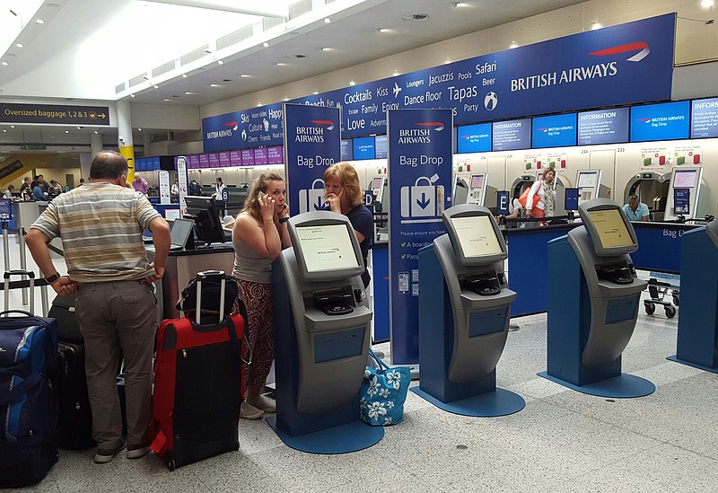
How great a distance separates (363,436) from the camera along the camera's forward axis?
326 cm

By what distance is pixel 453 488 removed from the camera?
8.85 feet

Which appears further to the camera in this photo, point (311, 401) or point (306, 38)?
point (306, 38)

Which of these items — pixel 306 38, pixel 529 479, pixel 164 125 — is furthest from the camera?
pixel 164 125

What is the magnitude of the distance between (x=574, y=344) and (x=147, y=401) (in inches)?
106

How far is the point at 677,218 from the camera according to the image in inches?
290

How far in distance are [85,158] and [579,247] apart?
29040 mm

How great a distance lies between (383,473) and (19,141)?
27266 millimetres

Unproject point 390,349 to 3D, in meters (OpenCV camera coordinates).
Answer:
(0.24, 0.77, 4.39)

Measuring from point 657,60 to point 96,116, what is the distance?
52.7 feet

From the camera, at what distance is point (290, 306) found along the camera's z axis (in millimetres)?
3123

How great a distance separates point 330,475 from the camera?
2.85m

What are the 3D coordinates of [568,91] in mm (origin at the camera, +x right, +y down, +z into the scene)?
(2944, -2181, 8289)

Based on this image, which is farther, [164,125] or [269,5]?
[164,125]

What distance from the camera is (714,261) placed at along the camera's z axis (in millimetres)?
4145

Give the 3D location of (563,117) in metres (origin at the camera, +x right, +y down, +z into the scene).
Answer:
(3.04, -1.93, 8.79)

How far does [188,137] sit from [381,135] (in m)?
11.8

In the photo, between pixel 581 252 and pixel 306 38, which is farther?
pixel 306 38

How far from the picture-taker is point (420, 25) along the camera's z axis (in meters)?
10.0

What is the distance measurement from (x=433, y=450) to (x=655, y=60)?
621 centimetres

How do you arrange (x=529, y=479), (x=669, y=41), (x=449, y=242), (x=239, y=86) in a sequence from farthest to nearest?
(x=239, y=86) > (x=669, y=41) > (x=449, y=242) > (x=529, y=479)

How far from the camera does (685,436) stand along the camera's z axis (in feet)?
10.5

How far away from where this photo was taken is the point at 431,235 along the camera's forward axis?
14.0ft
